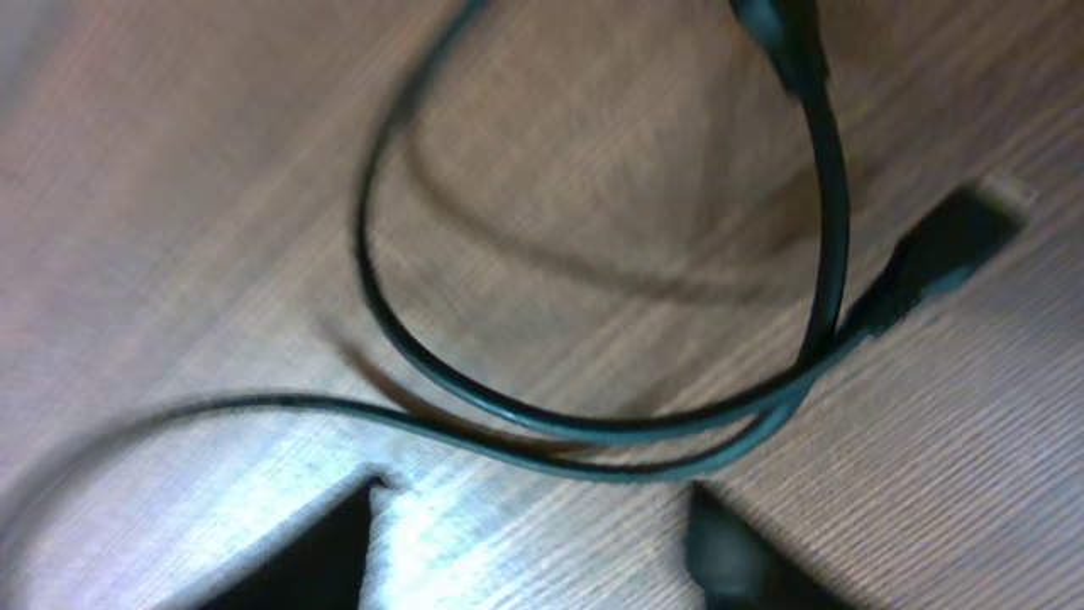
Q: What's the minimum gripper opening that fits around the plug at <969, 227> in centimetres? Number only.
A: 1.8
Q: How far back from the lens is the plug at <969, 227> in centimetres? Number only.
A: 13.8
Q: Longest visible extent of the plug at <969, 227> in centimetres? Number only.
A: 4.6
